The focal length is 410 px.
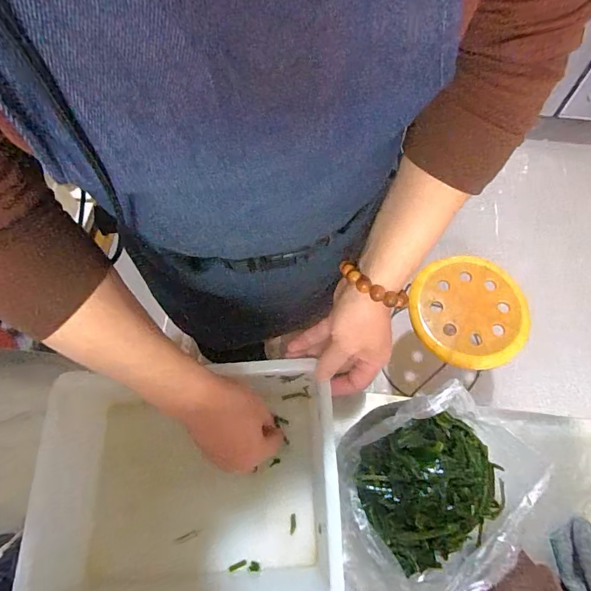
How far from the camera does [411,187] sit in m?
0.370

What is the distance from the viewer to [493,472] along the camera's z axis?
469 millimetres

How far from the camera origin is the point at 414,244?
0.381m

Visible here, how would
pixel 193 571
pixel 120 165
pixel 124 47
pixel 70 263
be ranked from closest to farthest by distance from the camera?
pixel 124 47 < pixel 120 165 < pixel 70 263 < pixel 193 571

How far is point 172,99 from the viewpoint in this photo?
0.732 feet

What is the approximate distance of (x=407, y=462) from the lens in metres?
0.435

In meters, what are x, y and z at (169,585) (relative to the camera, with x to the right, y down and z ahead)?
(-0.139, 0.321, 0.476)

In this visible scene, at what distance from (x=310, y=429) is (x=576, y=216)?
5.747 feet

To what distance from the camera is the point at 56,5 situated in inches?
6.78

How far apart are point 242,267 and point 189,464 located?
29.2 centimetres

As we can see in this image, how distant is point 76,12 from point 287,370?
1.202ft

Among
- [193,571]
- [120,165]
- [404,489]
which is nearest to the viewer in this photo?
[120,165]

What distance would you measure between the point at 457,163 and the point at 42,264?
35.0 cm

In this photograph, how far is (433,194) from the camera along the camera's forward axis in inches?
14.16

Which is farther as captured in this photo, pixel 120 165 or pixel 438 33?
pixel 120 165

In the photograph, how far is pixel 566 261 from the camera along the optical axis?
1.651 m

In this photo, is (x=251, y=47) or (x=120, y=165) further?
(x=120, y=165)

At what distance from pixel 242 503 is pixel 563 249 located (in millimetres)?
1710

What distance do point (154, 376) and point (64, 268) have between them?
120 millimetres

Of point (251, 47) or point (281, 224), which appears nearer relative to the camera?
point (251, 47)

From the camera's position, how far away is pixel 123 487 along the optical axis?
0.529m

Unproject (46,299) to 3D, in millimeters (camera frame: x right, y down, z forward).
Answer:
(-196, 3, 336)

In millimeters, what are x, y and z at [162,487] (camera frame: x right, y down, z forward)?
(-167, 242, 539)
